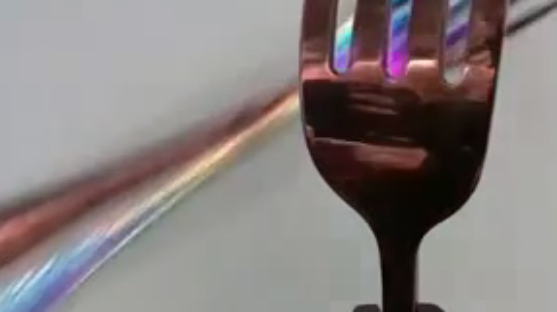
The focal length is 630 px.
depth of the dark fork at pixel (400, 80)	8.7 centimeters
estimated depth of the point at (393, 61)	8.7 centimeters
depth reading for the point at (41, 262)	18.0 centimeters
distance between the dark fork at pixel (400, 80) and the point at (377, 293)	11.3 centimeters
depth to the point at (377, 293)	18.6 centimeters
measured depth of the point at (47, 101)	18.4 centimeters
